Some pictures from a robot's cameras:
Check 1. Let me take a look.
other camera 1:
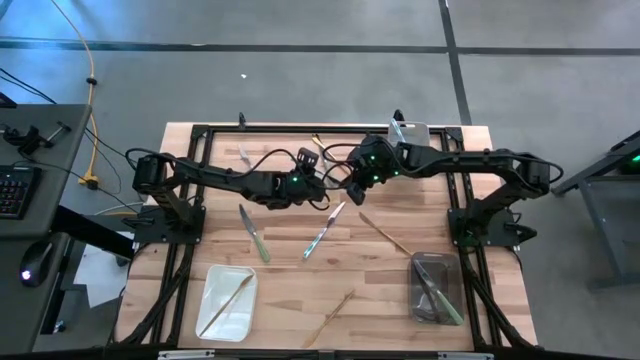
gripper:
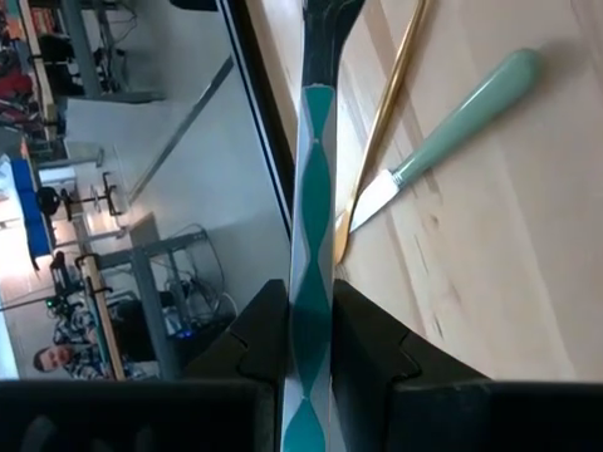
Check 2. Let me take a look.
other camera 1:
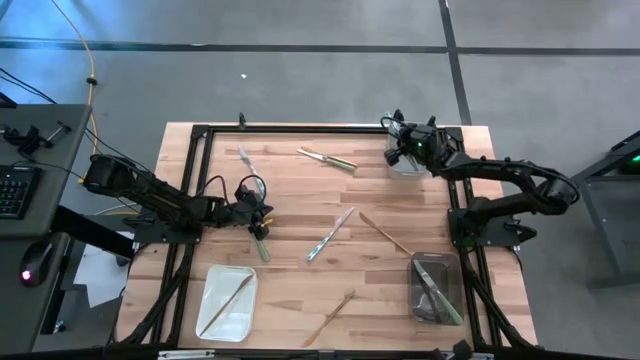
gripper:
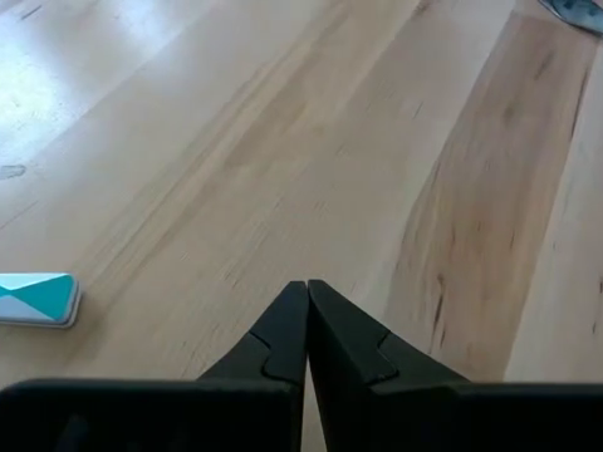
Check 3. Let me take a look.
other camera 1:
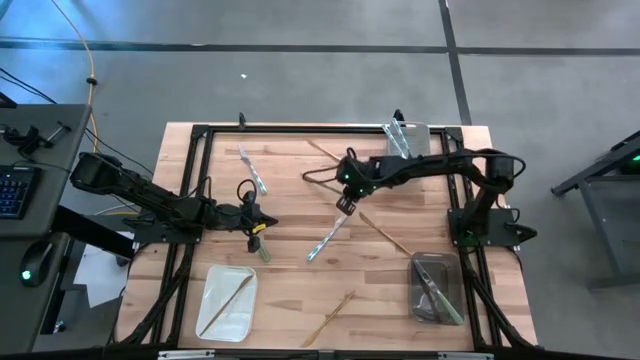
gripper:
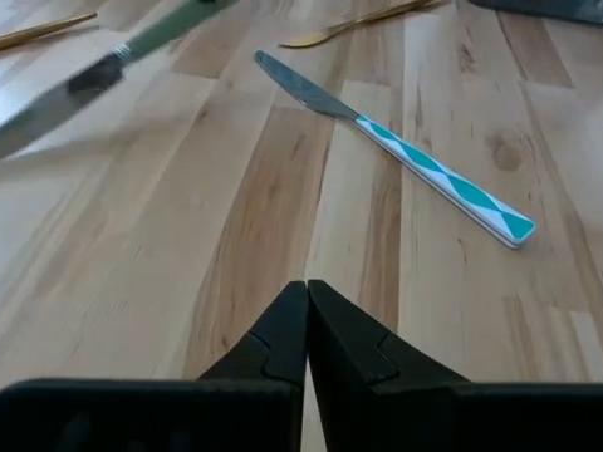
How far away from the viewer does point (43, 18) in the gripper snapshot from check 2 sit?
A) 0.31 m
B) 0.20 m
B)
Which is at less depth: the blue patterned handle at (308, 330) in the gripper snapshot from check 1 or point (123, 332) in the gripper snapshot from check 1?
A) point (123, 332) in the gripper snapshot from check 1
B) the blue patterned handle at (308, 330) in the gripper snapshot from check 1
B)
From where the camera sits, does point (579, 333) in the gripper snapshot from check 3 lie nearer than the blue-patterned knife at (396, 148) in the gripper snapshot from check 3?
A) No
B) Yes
B)
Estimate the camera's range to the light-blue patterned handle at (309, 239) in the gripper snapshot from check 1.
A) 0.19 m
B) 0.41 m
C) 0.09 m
C)
